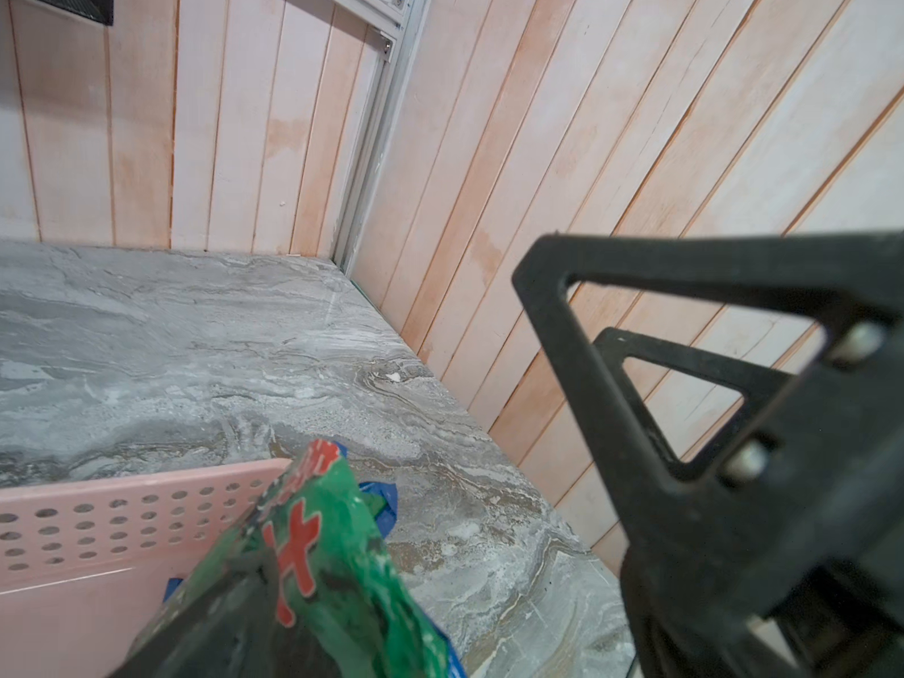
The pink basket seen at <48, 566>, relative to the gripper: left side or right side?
left
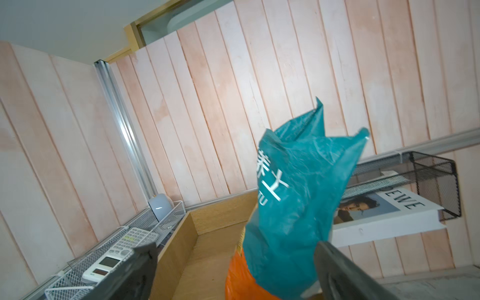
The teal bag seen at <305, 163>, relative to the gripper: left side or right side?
right
